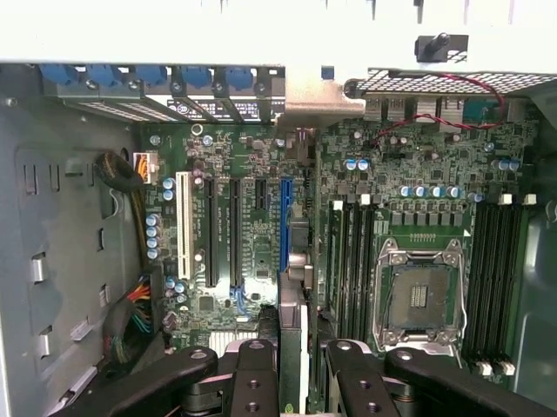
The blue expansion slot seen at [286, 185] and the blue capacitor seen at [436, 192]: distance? 121 mm
